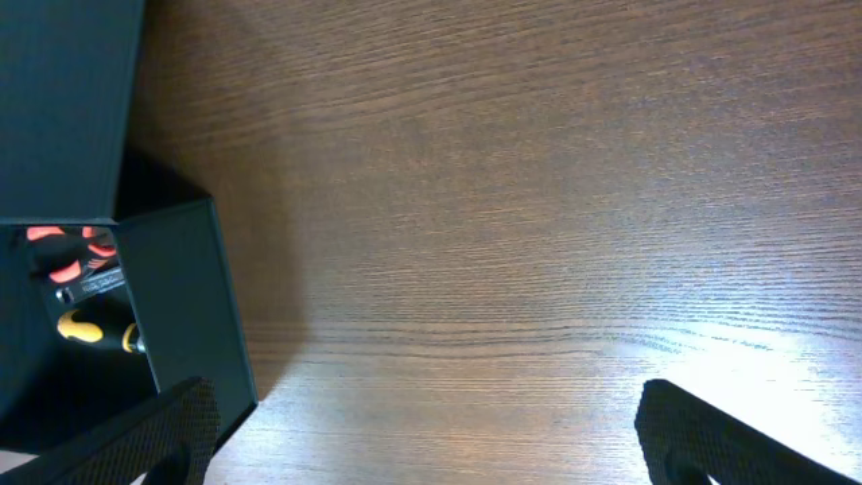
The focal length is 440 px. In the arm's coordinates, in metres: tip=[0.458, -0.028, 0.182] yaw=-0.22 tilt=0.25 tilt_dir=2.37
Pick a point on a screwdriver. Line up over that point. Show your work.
Screwdriver: pixel (100, 330)
Spot straight below the gripper: (493, 209)
Error right in the picture ≈ -0.303 m
Error up in the picture ≈ -0.110 m
Picture right, in the arm's axes = (cos(yaw), sin(yaw)) = (cos(-0.22), sin(-0.22)) = (0.976, -0.218)
Picture up, in the arm's axes = (-sin(yaw), cos(yaw)) = (0.218, 0.976)
Move = error right × picture right + error up × picture up = -0.303 × (0.976, -0.218) + (-0.110) × (0.218, 0.976) = (-0.320, -0.041) m
New position = tip + move = (0.458, -0.028) + (-0.320, -0.041) = (0.138, -0.069) m
Distance to move = √((-0.320)² + (-0.041)²) = 0.323 m
Already lined up (within 0.02 m)? 0.323 ≥ 0.02, so no
